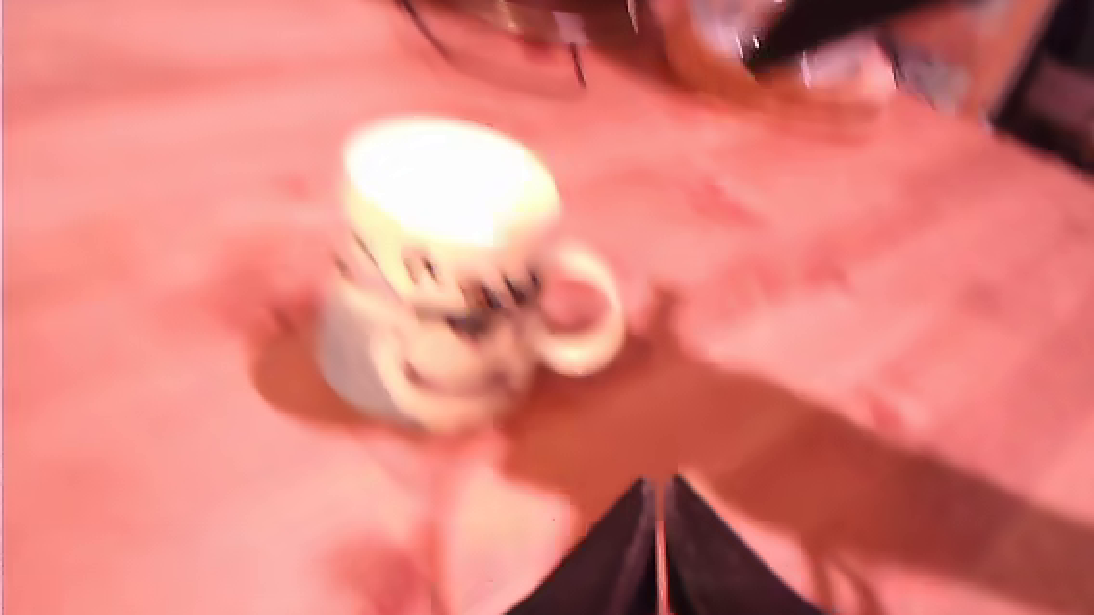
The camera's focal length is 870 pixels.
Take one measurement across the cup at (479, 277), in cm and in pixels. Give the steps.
Real size ≈ 11.7 cm
Opposite edges: (457, 430), (501, 133)
Apparent size = √((501 − 457)² + (430 − 133)²) = 300 px
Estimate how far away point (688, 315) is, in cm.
42.2
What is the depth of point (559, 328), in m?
0.389
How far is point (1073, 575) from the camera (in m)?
0.344
